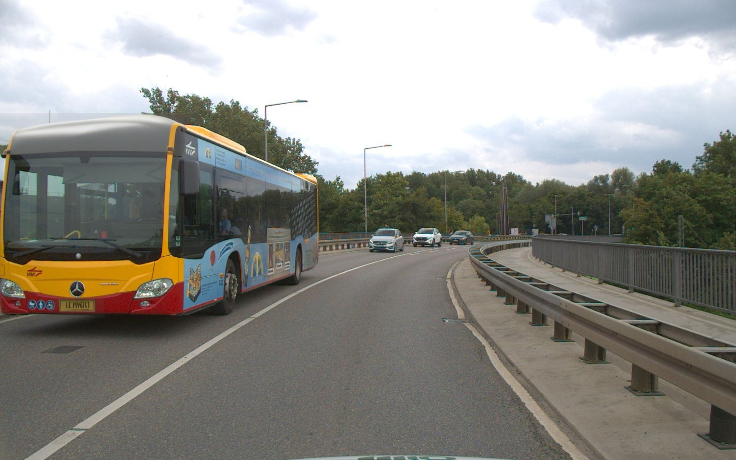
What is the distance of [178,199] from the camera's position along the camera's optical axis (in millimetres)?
10021

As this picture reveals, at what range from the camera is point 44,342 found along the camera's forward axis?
786 cm

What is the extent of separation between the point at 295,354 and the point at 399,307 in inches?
208

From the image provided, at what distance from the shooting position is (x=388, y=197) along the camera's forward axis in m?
79.8

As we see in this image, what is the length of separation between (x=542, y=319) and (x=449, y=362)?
275cm

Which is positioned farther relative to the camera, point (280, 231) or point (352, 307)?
point (280, 231)

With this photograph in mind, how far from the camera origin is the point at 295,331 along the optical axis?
9.13 metres

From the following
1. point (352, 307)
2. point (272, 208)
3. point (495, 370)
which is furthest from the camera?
point (272, 208)

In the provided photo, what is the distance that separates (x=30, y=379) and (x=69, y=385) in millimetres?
490

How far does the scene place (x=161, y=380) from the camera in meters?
6.01

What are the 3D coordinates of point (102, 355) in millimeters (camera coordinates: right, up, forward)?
(-3126, -1419, 7117)

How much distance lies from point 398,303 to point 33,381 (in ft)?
27.0

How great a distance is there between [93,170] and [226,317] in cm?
307

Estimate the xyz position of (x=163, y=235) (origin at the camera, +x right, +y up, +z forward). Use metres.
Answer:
(-3.10, -0.12, 9.10)

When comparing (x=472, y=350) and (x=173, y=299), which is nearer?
(x=472, y=350)

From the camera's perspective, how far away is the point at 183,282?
29.2 feet

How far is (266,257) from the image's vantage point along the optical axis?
13.2m

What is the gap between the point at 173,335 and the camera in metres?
8.58

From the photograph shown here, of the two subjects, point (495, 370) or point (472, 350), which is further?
point (472, 350)

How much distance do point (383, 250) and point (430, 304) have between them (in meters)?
28.7

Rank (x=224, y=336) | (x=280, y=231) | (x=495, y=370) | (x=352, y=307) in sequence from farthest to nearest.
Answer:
1. (x=280, y=231)
2. (x=352, y=307)
3. (x=224, y=336)
4. (x=495, y=370)

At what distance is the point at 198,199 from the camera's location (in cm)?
1039

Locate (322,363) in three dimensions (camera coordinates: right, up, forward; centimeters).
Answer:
(-58, -147, 695)
